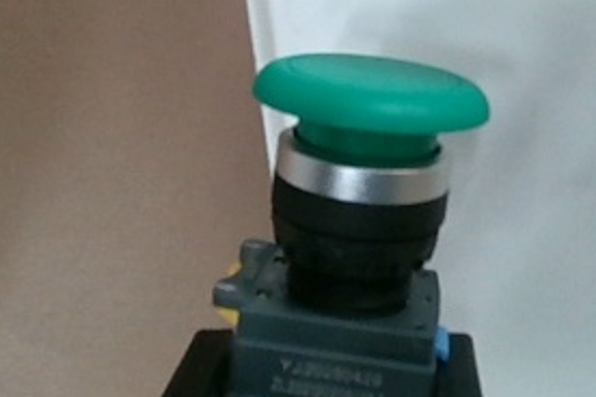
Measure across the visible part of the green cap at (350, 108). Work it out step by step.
Actual size ≈ 3.7 cm
Endpoints: (265, 104), (489, 117)
Size in pixels = √((489 - 265)² + (117 - 104)²) = 224 px
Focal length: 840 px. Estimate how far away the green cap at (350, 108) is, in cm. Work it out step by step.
Distance = focal length × actual size / size in pixels = 840 × 3.7 / 224 = 13.9 cm
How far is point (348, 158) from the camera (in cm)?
13.2
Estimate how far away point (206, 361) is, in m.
0.143
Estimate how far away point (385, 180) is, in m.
0.129
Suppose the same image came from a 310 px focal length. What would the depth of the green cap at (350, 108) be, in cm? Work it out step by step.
Distance = focal length × actual size / size in pixels = 310 × 3.7 / 224 = 5.1 cm
